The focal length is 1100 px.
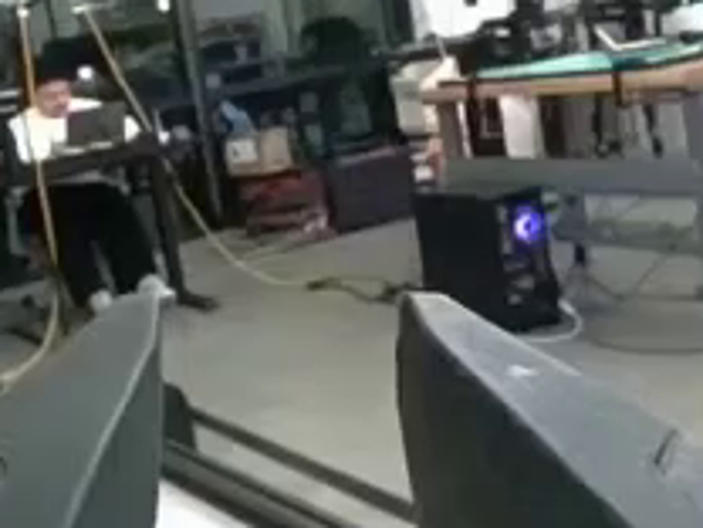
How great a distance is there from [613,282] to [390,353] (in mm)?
888

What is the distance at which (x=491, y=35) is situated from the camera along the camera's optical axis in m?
4.19

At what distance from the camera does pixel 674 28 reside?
3.90m

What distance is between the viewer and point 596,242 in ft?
13.36

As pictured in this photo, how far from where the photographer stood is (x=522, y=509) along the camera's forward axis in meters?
0.09

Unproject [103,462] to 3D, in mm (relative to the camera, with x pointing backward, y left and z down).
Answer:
(-71, 16, 13)

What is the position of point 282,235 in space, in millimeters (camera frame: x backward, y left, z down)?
(-5659, 369, -153)

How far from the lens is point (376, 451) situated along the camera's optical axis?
3104 millimetres

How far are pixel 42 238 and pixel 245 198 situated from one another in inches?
42.66

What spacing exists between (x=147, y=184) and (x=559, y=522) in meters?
4.99

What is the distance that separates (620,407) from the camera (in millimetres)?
88

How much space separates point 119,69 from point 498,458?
4.96 meters

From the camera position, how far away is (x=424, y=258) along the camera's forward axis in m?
4.23

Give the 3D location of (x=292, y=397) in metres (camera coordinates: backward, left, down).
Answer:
(-3.651, 0.205, 0.427)

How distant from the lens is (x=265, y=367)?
13.198 ft

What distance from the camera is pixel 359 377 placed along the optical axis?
147.61 inches

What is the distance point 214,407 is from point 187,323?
1.14 metres
